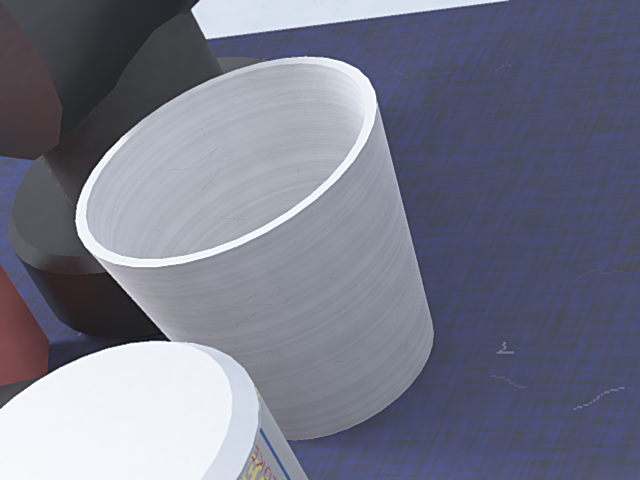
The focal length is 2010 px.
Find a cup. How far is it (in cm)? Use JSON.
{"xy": [292, 278], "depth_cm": 51.8}
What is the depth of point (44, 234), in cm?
63.8
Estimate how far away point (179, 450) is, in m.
0.396
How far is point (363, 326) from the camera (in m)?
0.540
